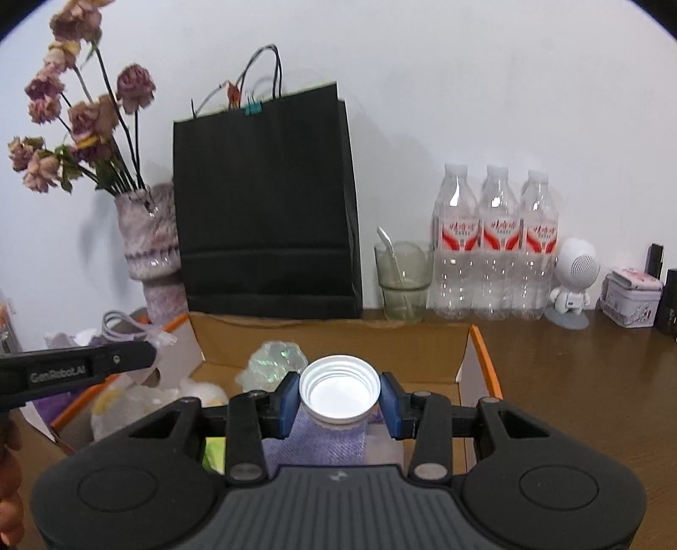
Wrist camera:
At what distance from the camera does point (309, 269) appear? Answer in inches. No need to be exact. 15 inches
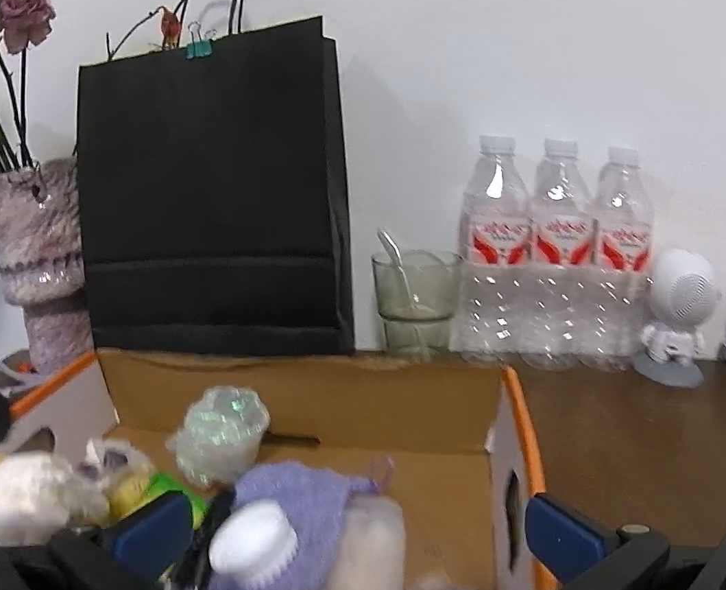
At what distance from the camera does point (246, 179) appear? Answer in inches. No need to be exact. 16 inches
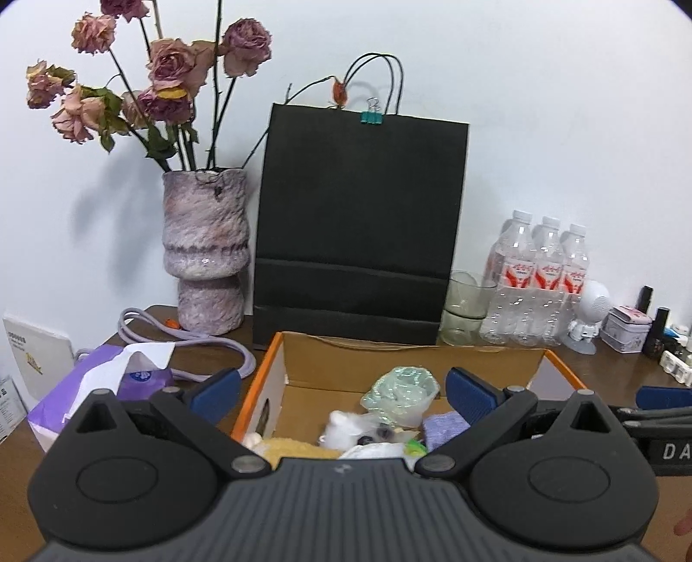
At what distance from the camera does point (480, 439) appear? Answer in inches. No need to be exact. 3 inches
